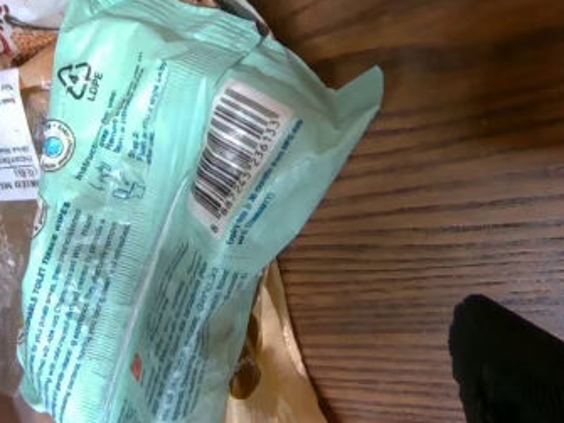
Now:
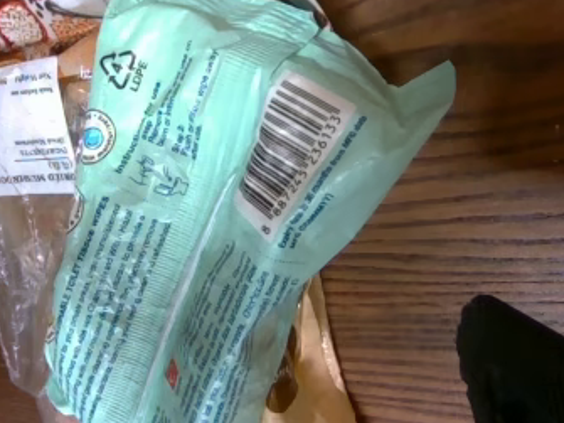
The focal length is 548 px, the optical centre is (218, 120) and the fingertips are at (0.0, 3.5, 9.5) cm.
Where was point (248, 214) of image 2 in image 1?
[198, 214]
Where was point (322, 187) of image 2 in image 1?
[264, 187]
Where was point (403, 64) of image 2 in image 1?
[341, 68]
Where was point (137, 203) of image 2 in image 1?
[97, 207]
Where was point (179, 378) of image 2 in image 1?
[142, 370]
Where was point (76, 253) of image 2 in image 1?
[41, 257]
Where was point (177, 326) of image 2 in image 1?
[139, 321]
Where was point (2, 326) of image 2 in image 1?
out of view
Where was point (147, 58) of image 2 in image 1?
[101, 69]
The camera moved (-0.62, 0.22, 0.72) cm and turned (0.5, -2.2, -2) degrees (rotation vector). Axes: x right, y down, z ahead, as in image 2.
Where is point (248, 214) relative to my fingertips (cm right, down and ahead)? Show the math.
In image 1: (198, 214)
Lens distortion: small
Corrected for the turn = (198, 214) rotated by (-0.5, 2.2, 2) degrees = (216, 218)
Disparity in x = 216 - 248 = -32 px
Pixels from centre = 216 - 218 = -2 px
Depth = (focal length × move right - pixels from centre × move ahead) / disparity = (548 × (-0.62) - (-2) × 0.72) / (-32) = (-339.76 - (-1.44)) / (-32) = -338.32 / (-32) = 10.6 cm
Right of the camera = (x - centre x) × depth / focal length = (248 - 218) × 10.6 / 548 = 0.6 cm
Down from the camera = (y - centre y) × depth / focal length = (214 - 120) × 10.6 / 548 = 1.8 cm
From the fingertips = (right, down, depth) - fingertips = (0.6, 1.8, 10.6) - (0.0, 3.5, 9.5) = (0.6, -1.7, 1.1) cm
Between the fingers? no
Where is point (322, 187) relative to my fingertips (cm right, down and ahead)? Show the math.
In image 1: (264, 187)
Lens distortion: small
Corrected for the turn = (264, 187) rotated by (-0.5, 2.2, 2) degrees = (283, 194)
Disparity in x = 283 - 322 = -39 px
Pixels from centre = 283 - 218 = 65 px
Depth = (focal length × move right - pixels from centre × move ahead) / disparity = (548 × (-0.62) - 65 × 0.72) / (-39) = (-339.76 - 46.8) / (-39) = -386.56 / (-39) = 9.9 cm
Right of the camera = (x - centre x) × depth / focal length = (322 - 218) × 9.9 / 548 = 1.9 cm
Down from the camera = (y - centre y) × depth / focal length = (187 - 120) × 9.9 / 548 = 1.2 cm
From the fingertips = (right, down, depth) - fingertips = (1.9, 1.2, 9.9) - (0.0, 3.5, 9.5) = (1.9, -2.3, 0.4) cm
Between the fingers? no
